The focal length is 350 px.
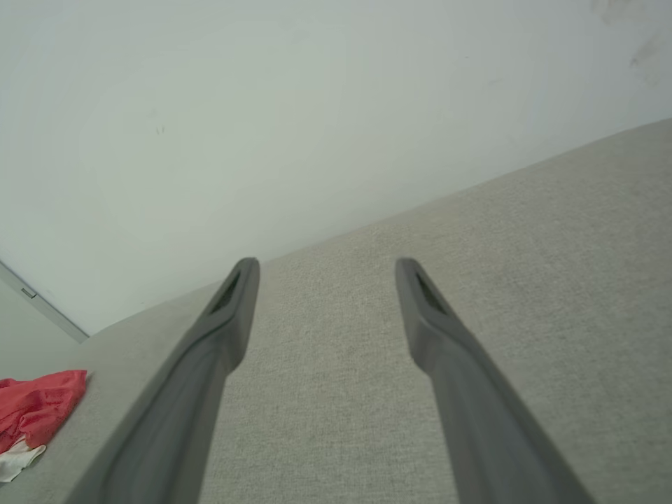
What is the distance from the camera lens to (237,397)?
12.28 inches

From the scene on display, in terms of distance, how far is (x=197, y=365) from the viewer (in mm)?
72

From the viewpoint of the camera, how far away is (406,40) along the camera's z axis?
511 mm

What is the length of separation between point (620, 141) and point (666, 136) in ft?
0.134

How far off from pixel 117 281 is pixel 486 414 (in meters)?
0.988

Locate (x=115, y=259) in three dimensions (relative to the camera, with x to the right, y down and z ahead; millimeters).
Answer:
(-542, 18, 811)

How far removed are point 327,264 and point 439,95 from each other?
33.9cm

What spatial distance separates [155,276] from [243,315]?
85.3 centimetres

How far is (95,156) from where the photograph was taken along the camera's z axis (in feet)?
2.166

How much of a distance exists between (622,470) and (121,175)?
0.819 m

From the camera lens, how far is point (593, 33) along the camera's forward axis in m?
0.483

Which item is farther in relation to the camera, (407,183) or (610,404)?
(407,183)

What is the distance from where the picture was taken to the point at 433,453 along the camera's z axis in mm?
206

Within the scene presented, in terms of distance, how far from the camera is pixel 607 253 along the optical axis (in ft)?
0.860

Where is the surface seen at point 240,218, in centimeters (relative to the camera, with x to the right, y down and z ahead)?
(-20.1, -7.2, 70.8)

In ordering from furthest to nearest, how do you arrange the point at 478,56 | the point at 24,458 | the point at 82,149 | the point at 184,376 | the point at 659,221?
the point at 82,149 → the point at 478,56 → the point at 24,458 → the point at 659,221 → the point at 184,376

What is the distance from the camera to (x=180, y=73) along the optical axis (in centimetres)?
56.2

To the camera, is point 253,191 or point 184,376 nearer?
point 184,376

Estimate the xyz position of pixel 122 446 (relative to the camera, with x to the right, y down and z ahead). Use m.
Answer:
(-0.036, 0.033, 0.055)

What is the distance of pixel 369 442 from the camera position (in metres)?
0.227

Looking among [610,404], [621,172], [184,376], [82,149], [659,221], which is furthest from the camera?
[82,149]

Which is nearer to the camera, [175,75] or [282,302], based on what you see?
[282,302]

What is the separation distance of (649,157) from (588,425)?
0.965 feet
